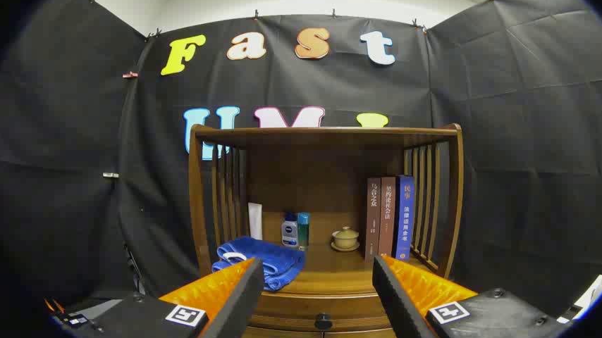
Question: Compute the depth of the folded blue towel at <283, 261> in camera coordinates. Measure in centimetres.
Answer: approx. 49.8 centimetres

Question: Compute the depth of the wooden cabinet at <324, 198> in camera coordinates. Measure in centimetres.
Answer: approx. 76.1 centimetres

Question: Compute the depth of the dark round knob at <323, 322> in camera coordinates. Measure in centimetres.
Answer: approx. 39.0 centimetres

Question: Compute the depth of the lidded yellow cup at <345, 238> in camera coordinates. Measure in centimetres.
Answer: approx. 65.9 centimetres

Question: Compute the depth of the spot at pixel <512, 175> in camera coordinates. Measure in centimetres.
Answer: approx. 65.2 centimetres

